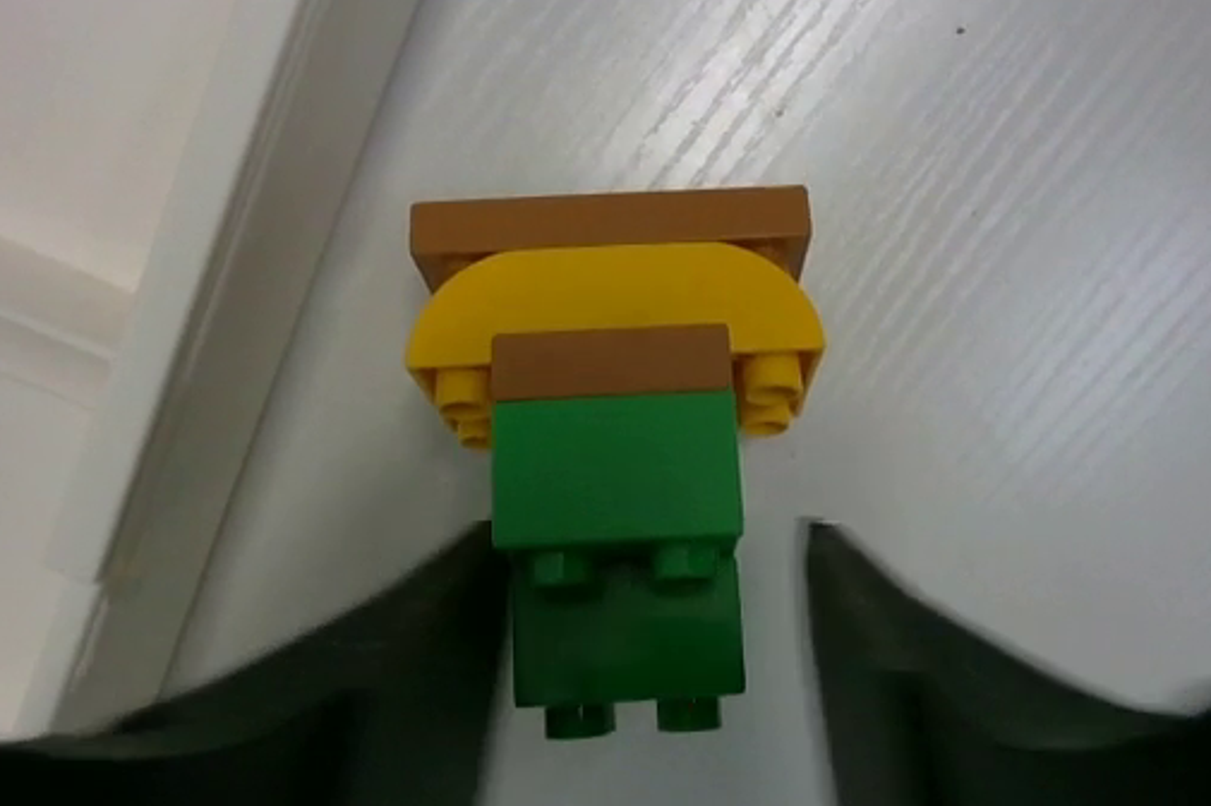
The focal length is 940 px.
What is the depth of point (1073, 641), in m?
0.192
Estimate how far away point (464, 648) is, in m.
0.113
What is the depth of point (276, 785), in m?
0.064
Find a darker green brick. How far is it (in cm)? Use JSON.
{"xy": [631, 653], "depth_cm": 12.9}
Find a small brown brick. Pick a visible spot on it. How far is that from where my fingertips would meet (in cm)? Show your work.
Where the fingertips would meet: pixel (654, 542), depth ≈ 14.9 cm
Small brown brick: pixel (612, 358), depth ≈ 12.5 cm
Forward = object depth - fingertip depth = 12.5 - 14.9 = -2.4 cm
Right of the fingertips ≈ -0.4 cm
Down from the fingertips ≈ -2.7 cm
Total distance = √(forward² + right² + down²) = √((-2.4)² + (-0.4)² + (-2.7)²) = 3.6 cm
